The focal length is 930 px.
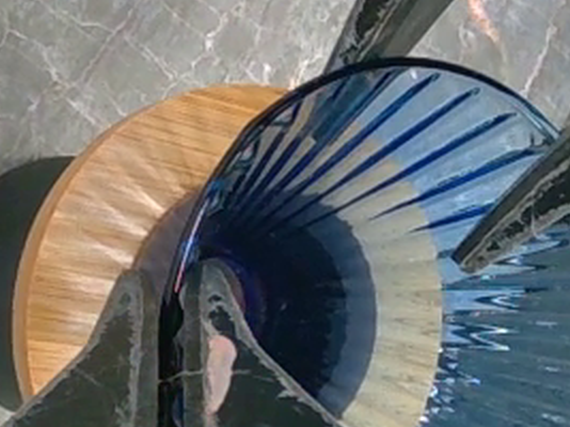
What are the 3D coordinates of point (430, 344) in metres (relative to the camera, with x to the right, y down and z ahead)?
(0.030, 0.028, 0.203)

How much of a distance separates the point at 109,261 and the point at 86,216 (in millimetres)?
10

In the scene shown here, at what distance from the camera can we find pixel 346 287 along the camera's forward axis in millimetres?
208

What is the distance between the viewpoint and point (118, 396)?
92 mm

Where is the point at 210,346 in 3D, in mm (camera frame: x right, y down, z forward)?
(-9, 15, 108)

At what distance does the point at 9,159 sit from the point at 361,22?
197 mm

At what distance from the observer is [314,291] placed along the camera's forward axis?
0.695 ft

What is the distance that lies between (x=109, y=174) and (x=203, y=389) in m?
0.10

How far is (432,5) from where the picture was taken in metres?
0.15

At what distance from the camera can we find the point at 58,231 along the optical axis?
7.00 inches

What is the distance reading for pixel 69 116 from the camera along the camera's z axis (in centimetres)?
32.3

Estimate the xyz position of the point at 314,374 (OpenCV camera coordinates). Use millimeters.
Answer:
(6, 36, 211)

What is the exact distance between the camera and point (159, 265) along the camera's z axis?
6.74 inches

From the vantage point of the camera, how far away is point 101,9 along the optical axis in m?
0.33

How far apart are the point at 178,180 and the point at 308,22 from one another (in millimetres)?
202

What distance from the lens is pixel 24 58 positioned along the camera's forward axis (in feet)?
1.03
